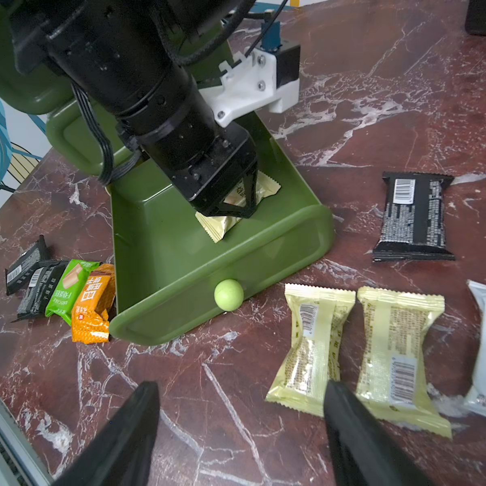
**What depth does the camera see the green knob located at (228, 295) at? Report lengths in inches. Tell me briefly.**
Looking through the camera, the green knob located at (228, 295) is about 8.5in away.

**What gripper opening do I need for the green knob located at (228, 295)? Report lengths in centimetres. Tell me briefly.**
The span of the green knob located at (228, 295) from edge to edge is 2.4cm.

